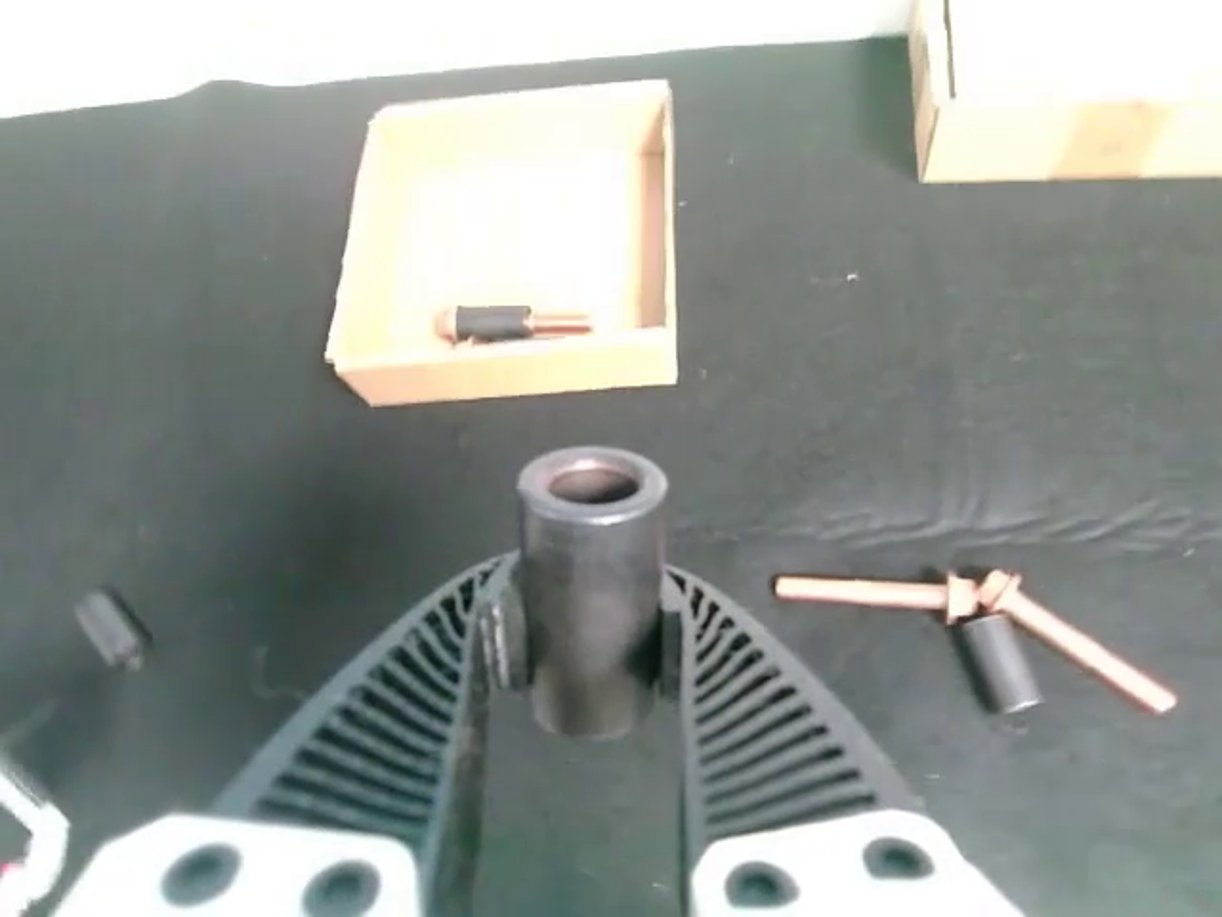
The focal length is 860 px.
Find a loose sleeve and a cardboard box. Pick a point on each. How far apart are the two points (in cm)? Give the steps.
Loose sleeve: at (997, 663), depth ≈ 32.6 cm
Cardboard box: at (373, 249), depth ≈ 42.1 cm
Offset across the image ≈ 31.4 cm
Depth offset = 42.1 - 32.6 = 9.5 cm
Total distance = sqrt(offset across the image^2 + depth offset^2) = sqrt(31.4^2 + 9.5^2) = 32.8 cm
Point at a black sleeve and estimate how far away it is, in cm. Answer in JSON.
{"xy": [594, 543], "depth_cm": 11.3}
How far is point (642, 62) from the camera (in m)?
0.49
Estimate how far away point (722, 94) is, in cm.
47.4
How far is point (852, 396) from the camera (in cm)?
39.1
